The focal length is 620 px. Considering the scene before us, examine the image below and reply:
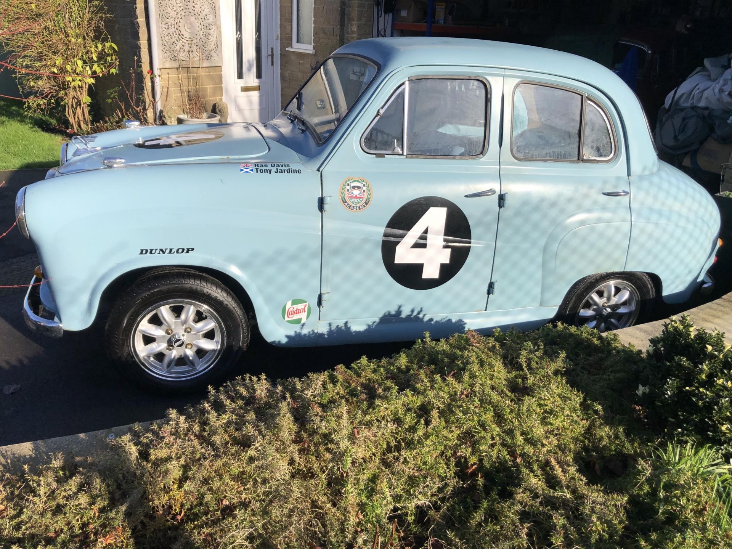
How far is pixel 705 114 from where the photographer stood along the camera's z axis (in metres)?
8.18

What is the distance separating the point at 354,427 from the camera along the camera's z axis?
271 centimetres

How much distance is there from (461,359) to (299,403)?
882mm

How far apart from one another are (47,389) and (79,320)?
0.81 metres

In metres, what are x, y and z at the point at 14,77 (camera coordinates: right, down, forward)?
(-6.62, -3.71, 11.68)

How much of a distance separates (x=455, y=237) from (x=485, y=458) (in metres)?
1.64

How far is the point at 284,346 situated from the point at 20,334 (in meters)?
2.25

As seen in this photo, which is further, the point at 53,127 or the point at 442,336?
the point at 53,127

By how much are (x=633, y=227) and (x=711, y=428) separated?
1804 mm

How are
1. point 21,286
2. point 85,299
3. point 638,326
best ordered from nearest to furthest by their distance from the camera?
point 85,299 → point 638,326 → point 21,286

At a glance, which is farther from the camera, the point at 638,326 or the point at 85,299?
the point at 638,326

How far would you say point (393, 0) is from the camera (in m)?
9.81

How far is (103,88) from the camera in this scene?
1034cm

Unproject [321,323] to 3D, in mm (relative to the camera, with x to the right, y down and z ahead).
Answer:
(-286, 310, 3959)

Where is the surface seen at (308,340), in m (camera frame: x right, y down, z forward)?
(-0.37, 0.42, 3.98)

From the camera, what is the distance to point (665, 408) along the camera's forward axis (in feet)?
9.68

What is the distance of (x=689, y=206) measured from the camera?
174 inches

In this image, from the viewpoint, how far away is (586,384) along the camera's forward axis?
3.16 metres

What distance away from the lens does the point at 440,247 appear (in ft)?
13.0

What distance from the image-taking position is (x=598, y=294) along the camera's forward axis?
4555 millimetres

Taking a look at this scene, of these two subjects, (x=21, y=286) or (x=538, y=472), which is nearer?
(x=538, y=472)

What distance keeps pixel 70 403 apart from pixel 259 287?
57.0 inches

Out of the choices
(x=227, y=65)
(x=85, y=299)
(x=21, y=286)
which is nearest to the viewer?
(x=85, y=299)
